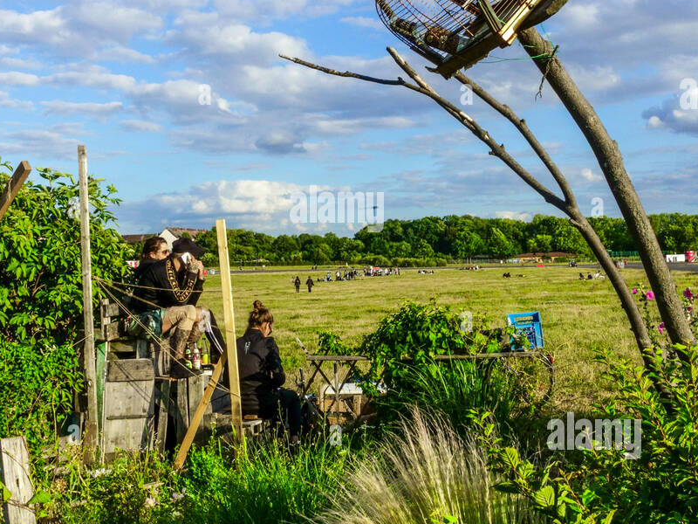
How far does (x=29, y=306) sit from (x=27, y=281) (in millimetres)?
241

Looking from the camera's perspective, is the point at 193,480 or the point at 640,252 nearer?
the point at 640,252

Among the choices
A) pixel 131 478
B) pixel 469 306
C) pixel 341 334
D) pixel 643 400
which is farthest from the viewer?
pixel 469 306

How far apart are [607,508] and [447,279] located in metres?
60.4

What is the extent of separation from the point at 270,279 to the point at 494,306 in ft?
127

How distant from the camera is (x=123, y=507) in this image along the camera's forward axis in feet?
17.7

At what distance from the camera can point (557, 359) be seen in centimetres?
1364

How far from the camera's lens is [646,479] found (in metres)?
2.42

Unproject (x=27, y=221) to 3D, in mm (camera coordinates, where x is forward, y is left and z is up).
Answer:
(6779, 2948, 372)

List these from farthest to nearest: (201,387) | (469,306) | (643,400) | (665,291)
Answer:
(469,306)
(201,387)
(665,291)
(643,400)

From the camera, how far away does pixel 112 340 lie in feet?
24.8

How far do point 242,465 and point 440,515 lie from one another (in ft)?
9.17

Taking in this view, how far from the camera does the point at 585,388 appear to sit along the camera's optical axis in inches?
417

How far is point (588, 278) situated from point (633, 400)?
52874 millimetres

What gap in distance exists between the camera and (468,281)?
188 ft

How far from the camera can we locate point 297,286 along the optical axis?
46952 millimetres

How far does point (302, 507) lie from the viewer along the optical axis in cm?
441

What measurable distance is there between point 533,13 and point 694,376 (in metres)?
1.71

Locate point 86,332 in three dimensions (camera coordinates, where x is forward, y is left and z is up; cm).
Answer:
(696, 246, -66)

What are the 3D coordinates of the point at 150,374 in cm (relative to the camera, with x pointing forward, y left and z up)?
(740, 198, -112)

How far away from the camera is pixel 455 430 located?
5971mm

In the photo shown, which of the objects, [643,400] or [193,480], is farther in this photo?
[193,480]

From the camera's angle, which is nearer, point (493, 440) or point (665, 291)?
point (493, 440)
